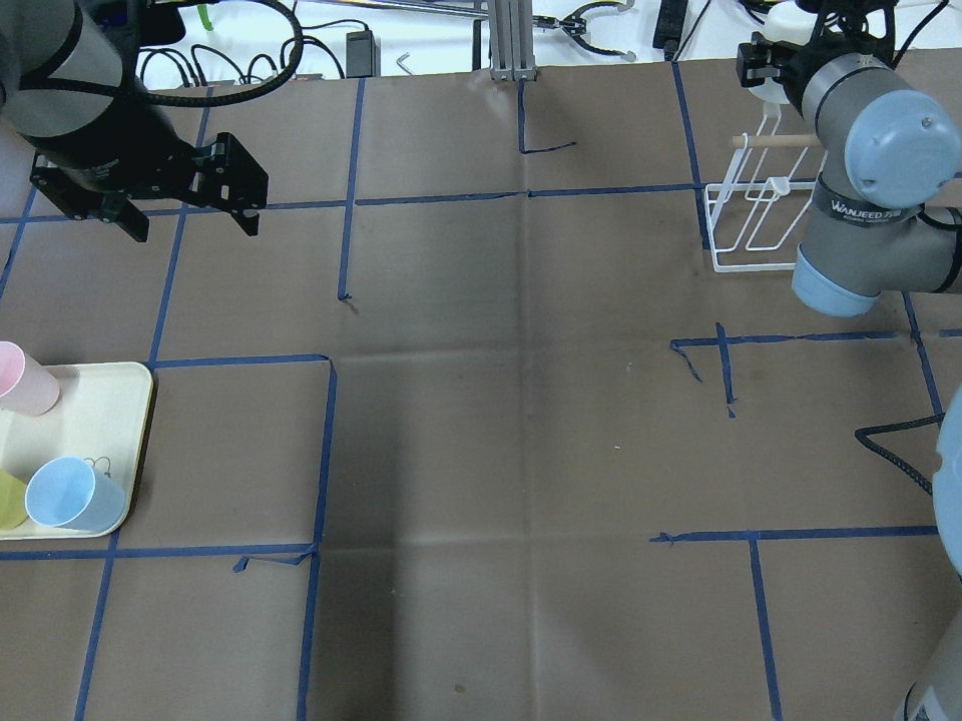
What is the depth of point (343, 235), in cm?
97.6
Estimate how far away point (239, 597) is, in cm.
77.6
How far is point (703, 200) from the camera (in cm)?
95.6
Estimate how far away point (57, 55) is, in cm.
36.2
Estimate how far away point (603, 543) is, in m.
0.778
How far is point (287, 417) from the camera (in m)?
0.869
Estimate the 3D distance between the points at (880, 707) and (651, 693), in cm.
22.6
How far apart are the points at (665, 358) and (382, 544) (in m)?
0.406
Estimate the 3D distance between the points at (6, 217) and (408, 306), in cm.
63.1
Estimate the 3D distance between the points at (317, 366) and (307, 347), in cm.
3.0
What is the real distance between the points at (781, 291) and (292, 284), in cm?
64.5
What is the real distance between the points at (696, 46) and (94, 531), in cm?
113.8
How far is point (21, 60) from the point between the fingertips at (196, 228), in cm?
22.8
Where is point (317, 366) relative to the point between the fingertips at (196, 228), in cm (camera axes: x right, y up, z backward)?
1.0, -11.5, -32.2
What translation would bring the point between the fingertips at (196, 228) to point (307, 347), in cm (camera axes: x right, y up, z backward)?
-0.6, -9.2, -33.2
